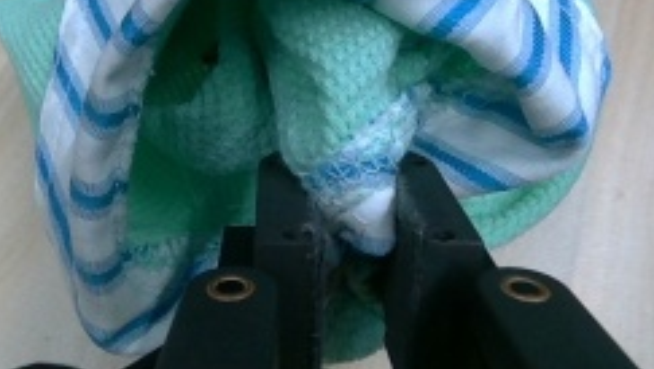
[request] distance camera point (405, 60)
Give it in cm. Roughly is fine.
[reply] 9 centimetres
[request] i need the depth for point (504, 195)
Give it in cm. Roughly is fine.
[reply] 13 centimetres
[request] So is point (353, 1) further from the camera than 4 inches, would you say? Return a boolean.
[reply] False
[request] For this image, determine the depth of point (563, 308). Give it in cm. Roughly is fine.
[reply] 7 centimetres
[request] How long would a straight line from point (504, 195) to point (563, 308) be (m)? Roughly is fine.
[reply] 0.06 metres
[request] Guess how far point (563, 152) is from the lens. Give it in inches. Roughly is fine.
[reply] 4 inches
